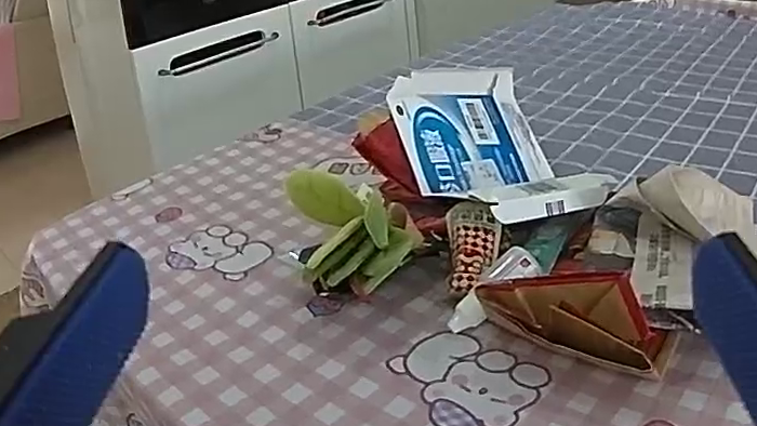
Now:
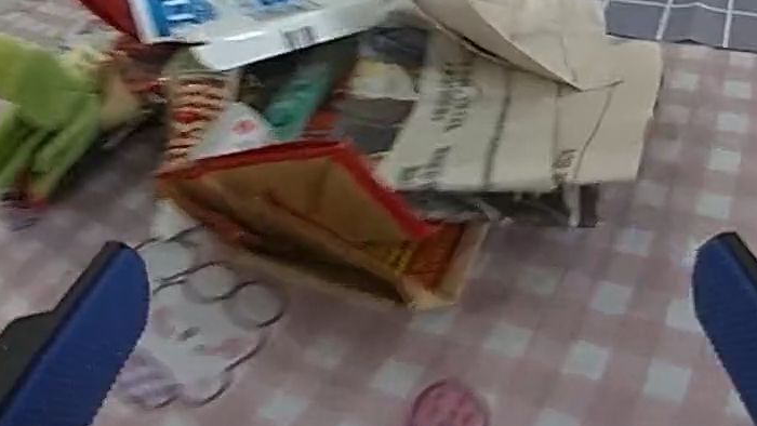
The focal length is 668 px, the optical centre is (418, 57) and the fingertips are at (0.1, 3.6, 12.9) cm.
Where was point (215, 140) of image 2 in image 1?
[507, 269]
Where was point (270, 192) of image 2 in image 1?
[563, 303]
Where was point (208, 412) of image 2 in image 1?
out of view
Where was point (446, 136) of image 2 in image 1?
[660, 279]
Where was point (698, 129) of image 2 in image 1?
out of view
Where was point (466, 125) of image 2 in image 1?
[670, 274]
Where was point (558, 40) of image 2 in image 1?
[723, 225]
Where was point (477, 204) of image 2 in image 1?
[681, 320]
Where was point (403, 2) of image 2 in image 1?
[632, 192]
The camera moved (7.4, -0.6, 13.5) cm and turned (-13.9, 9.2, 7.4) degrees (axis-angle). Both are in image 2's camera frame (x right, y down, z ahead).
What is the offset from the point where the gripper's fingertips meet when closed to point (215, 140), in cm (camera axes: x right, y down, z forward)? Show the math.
Same point in image 1: (507, 269)
Lens distortion: too large to triangulate
Depth by eye ~ 24.1 cm
Right of the camera ~ -7.6 cm
Down from the camera ~ 3.1 cm
From the fingertips = (right, down, depth) - fingertips = (-7.6, 3.1, 24.1) - (0.1, 3.6, 12.9) = (-7.7, -0.5, 11.2) cm
Would closing now pinch that exact spot? no
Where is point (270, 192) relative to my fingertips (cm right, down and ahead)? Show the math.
Same point in image 1: (563, 303)
Lens distortion: too large to triangulate
Depth by eye ~ 19.5 cm
Right of the camera ~ -4.4 cm
Down from the camera ~ 4.1 cm
From the fingertips = (right, down, depth) - fingertips = (-4.4, 4.1, 19.5) - (0.1, 3.6, 12.9) = (-4.5, 0.5, 6.6) cm
Would closing now pinch that exact spot? no
